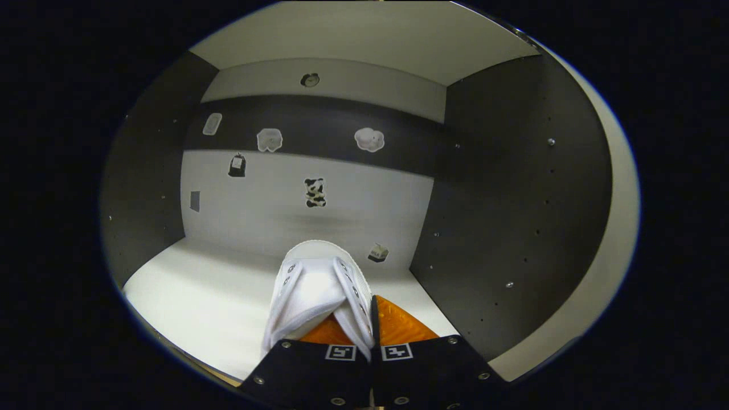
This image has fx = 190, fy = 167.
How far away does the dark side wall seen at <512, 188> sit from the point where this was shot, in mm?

~140 millimetres.

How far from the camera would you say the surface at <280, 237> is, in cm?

~28.7 centimetres.

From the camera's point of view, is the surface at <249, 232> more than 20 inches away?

No.

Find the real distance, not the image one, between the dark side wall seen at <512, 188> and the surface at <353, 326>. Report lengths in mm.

~197 millimetres.

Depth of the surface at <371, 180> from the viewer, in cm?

~28.8 centimetres.

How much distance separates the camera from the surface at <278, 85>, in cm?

~21.2 centimetres.

